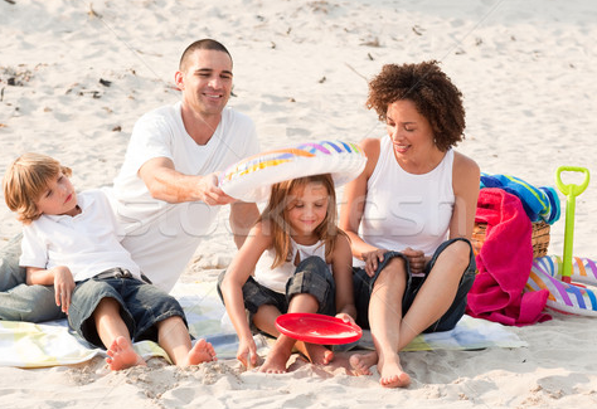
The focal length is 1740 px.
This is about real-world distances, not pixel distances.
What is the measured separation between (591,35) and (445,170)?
530 inches

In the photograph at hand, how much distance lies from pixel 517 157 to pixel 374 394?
8773 mm

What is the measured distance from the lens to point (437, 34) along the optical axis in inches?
797

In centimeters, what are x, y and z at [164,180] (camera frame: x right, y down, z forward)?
(-57, -10, 737)

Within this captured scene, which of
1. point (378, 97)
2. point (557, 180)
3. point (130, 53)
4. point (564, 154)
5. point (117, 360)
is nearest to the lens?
point (117, 360)

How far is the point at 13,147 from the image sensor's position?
1439 cm

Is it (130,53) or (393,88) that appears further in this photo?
(130,53)

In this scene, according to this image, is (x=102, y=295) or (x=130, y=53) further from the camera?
(x=130, y=53)

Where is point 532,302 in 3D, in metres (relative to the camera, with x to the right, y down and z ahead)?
(1.12, 0.47, 8.32)

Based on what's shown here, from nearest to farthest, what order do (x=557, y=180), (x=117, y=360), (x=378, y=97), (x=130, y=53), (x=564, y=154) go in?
(x=117, y=360) → (x=378, y=97) → (x=557, y=180) → (x=564, y=154) → (x=130, y=53)

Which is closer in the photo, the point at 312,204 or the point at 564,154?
the point at 312,204

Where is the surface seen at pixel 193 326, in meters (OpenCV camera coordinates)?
(-0.48, 0.56, 7.96)

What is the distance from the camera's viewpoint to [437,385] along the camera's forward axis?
6.43m

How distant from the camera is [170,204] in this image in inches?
318

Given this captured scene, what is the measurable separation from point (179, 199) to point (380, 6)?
560 inches

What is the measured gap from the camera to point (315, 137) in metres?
15.1

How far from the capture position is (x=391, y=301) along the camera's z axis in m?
7.07

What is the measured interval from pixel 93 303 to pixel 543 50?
45.4 feet

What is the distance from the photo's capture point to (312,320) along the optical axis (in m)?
6.96

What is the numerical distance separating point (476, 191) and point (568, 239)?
1259 mm

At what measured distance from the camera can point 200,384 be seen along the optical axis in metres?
6.30

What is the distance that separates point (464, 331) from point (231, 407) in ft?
6.61

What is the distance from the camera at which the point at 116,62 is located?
17.5 metres
